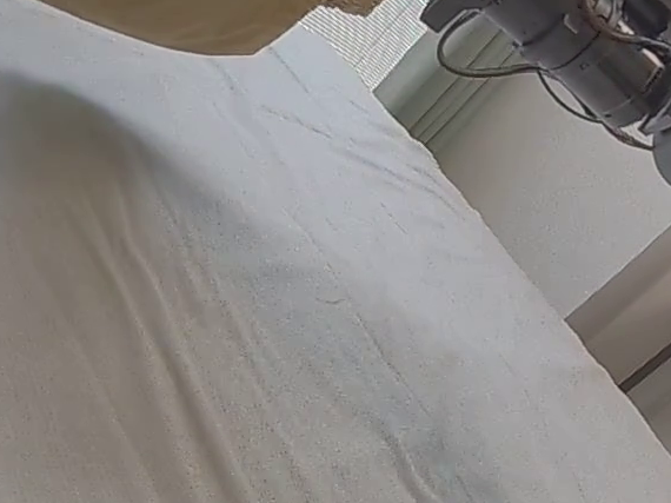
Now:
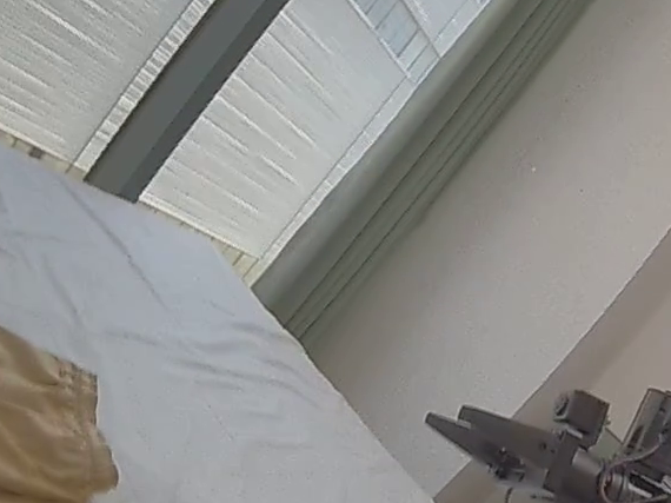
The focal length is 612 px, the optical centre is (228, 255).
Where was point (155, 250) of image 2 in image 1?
[284, 40]
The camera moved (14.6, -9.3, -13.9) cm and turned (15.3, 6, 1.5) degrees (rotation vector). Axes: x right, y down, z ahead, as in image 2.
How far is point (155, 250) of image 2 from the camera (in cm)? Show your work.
In image 1: (284, 40)
Lens distortion: too large to triangulate
Depth by eye ~ 143.8 cm
